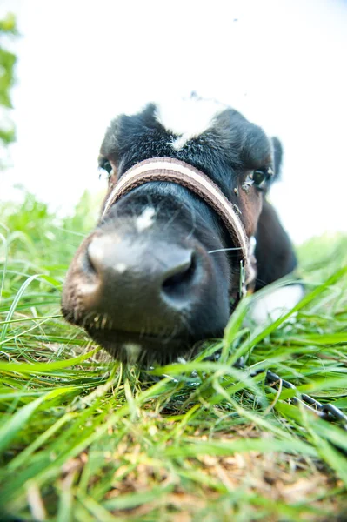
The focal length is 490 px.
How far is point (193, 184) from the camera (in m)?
0.47
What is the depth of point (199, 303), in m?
0.38
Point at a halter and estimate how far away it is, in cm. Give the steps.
Pixel: (199, 189)
Endpoints: (138, 163), (253, 248)
Size in pixels = √((253 - 138)² + (248 - 163)²) = 143 px
True size ≈ 14.0 cm
Distance from the camera = focal length · true size / size in pixels = 490 · 14.0 / 143 = 48.0 cm
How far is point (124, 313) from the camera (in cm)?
35.4
